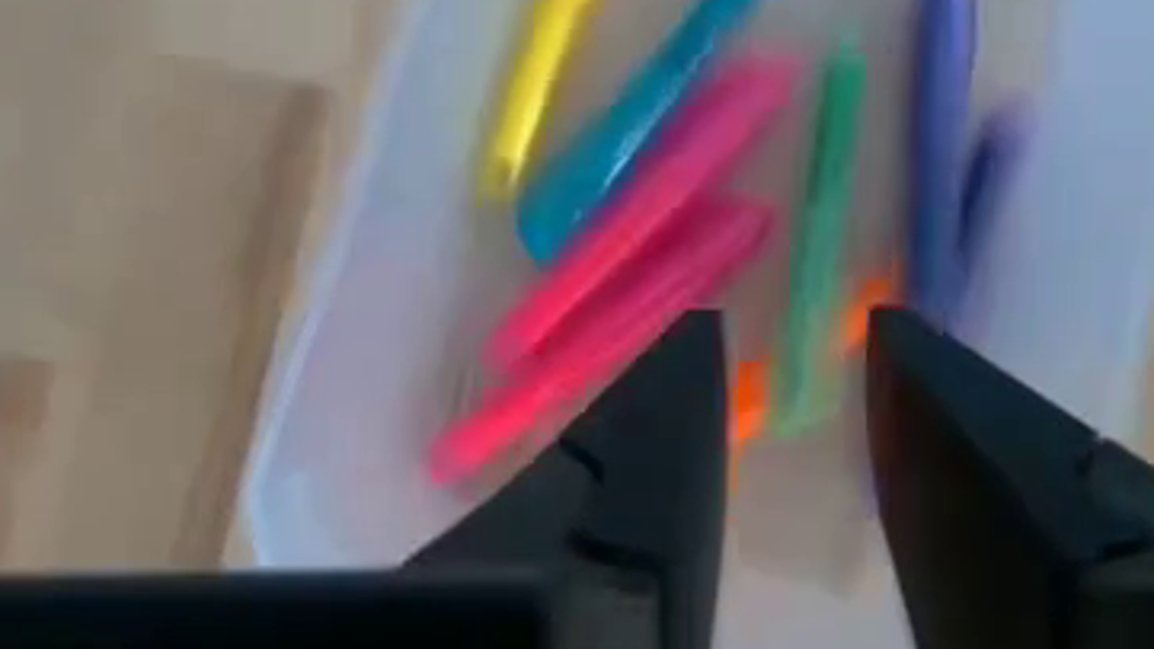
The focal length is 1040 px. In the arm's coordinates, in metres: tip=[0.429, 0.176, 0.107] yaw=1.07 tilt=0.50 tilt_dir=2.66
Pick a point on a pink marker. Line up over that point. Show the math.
Pink marker: at (711, 244)
Going straight down, the gripper lands at: (759, 335)
Offset right in the image ≈ -0.010 m
Offset up in the image ≈ 0.018 m
Image right, in the arm's axes = (cos(yaw), sin(yaw)) = (cos(1.07), sin(1.07)) = (0.480, 0.877)
Image up, in the arm's axes = (-sin(yaw), cos(yaw)) = (-0.877, 0.480)
Move = offset right × image right + offset up × image up = -0.010 × (0.480, 0.877) + 0.018 × (-0.877, 0.480) = (-0.021, 0.000) m
Goal = tip + move = (0.429, 0.176) + (-0.021, 0.000) = (0.408, 0.176) m
Distance to move = √((-0.021)² + 0.000²) = 0.021 m
Lined up to begin with (within 0.02 m)? 0.021 ≥ 0.02, so no
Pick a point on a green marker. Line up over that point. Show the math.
Green marker: at (803, 375)
Going straight down, the gripper lands at: (759, 335)
Offset right in the image ≈ 0.009 m
Offset up in the image ≈ -0.008 m
Image right, in the arm's axes = (cos(yaw), sin(yaw)) = (cos(1.07), sin(1.07)) = (0.480, 0.877)
Image up, in the arm's axes = (-sin(yaw), cos(yaw)) = (-0.877, 0.480)
Move = offset right × image right + offset up × image up = 0.009 × (0.480, 0.877) + (-0.008) × (-0.877, 0.480) = (0.011, 0.004) m
Goal = tip + move = (0.429, 0.176) + (0.011, 0.004) = (0.440, 0.180) m
Distance to move = √(0.011² + 0.004²) = 0.012 m
Lined up to begin with (within 0.02 m)? 0.012 < 0.02, so yes
